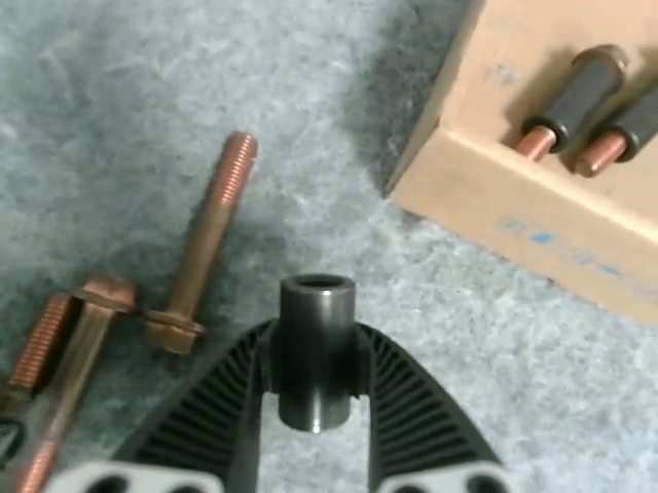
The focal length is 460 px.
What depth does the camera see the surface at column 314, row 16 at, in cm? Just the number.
17.5
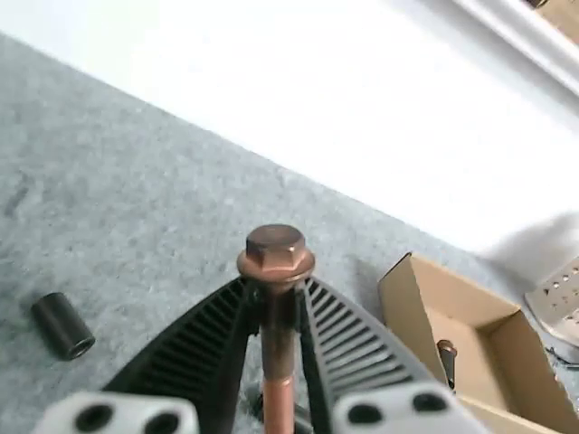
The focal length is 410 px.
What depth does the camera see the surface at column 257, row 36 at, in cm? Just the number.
40.2
